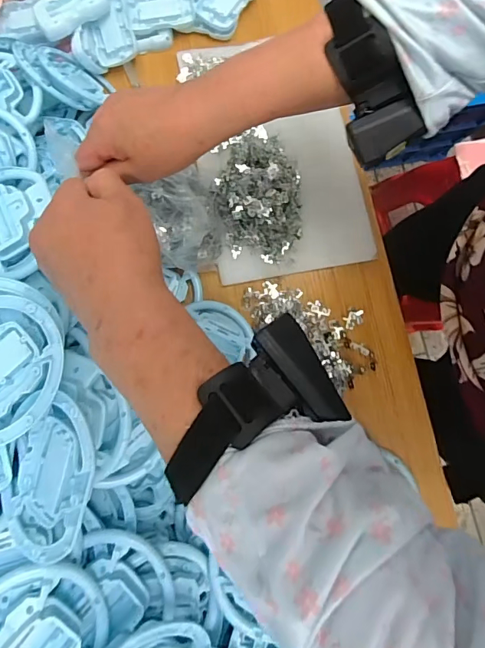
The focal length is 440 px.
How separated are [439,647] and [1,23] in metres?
0.663

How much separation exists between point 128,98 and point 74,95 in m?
0.227

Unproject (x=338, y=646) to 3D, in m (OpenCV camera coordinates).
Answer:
(0.034, 0.113, 0.197)

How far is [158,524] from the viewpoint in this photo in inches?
18.74

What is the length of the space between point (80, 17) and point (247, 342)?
42.8 cm

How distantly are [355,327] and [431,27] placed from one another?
1.130 feet

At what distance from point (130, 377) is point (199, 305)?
255mm

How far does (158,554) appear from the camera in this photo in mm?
412

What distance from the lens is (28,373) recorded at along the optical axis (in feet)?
1.125

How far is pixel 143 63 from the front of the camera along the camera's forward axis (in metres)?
0.505

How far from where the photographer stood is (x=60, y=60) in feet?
1.521

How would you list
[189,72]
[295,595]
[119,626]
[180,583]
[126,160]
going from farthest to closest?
[189,72]
[180,583]
[119,626]
[126,160]
[295,595]

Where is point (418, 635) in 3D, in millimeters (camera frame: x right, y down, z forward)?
(63, 106, 193)

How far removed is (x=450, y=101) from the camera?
0.820 feet

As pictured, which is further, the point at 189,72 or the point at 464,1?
the point at 189,72

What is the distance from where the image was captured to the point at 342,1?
23.9 cm

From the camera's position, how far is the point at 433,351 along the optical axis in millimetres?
1284

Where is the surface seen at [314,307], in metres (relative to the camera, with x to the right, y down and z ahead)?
(0.082, -0.027, 0.517)

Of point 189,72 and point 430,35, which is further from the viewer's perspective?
point 189,72

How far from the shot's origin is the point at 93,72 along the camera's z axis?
1.610 ft

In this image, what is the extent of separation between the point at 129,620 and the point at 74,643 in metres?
0.043

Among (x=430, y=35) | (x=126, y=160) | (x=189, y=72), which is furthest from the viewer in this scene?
(x=189, y=72)

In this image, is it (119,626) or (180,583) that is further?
(180,583)
